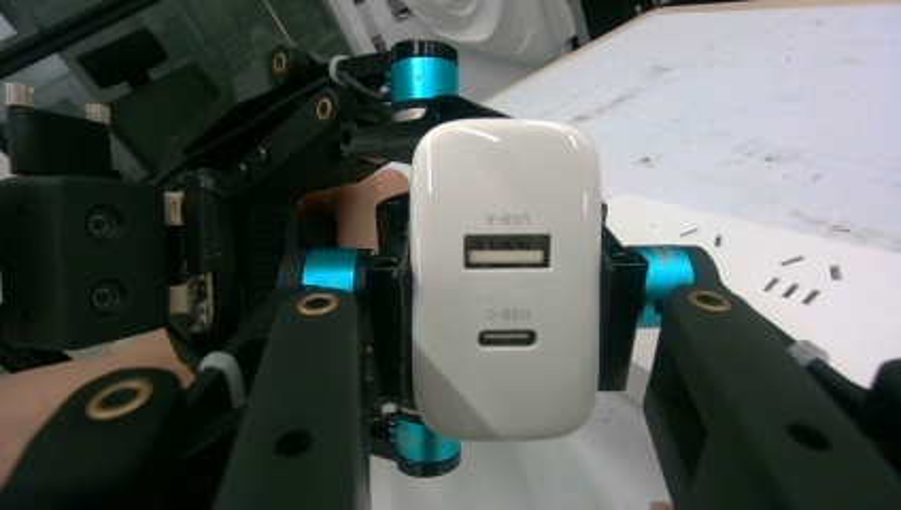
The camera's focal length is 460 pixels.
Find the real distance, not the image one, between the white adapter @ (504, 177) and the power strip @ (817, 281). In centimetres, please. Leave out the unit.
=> 14.0
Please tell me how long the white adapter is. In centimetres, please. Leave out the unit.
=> 6.0
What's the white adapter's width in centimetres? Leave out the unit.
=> 3.5
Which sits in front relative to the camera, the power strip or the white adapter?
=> white adapter
